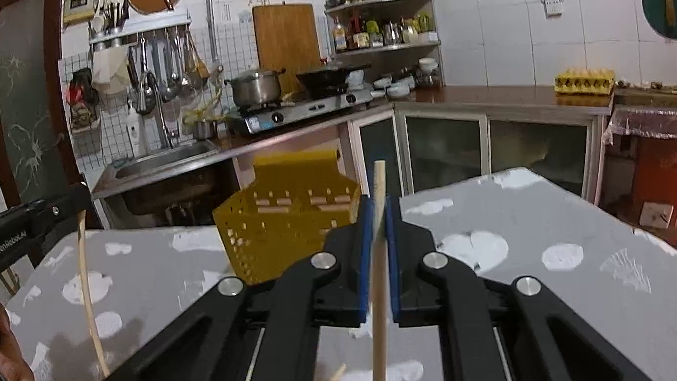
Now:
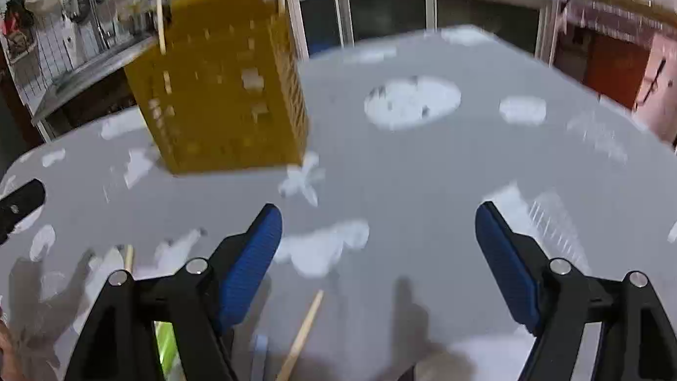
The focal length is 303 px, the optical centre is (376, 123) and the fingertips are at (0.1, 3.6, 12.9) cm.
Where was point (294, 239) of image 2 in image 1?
[361, 372]
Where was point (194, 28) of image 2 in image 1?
[276, 186]
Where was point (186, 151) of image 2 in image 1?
[258, 273]
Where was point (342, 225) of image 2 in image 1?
[402, 363]
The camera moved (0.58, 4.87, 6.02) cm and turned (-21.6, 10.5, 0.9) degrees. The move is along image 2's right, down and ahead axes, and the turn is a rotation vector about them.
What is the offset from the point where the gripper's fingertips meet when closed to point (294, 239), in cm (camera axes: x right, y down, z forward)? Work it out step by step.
In image 1: (361, 372)
Lens distortion: too large to triangulate
Depth: about 20.4 cm
Right of the camera: about -6.0 cm
Down from the camera: about 8.5 cm
Offset = (right, down, depth) - fingertips = (-6.0, 8.5, 20.4) - (0.1, 3.6, 12.9) = (-6.1, 4.9, 7.5) cm
Would closing now pinch that exact spot? no
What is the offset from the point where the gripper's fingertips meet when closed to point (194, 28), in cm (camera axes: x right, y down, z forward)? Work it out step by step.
In image 1: (276, 186)
Lens distortion: too large to triangulate
Depth: about 26.1 cm
Right of the camera: about -18.9 cm
Down from the camera: about -9.8 cm
Offset = (right, down, depth) - fingertips = (-18.9, -9.8, 26.1) - (0.1, 3.6, 12.9) = (-19.0, -13.4, 13.2) cm
Would closing now pinch that exact spot? no
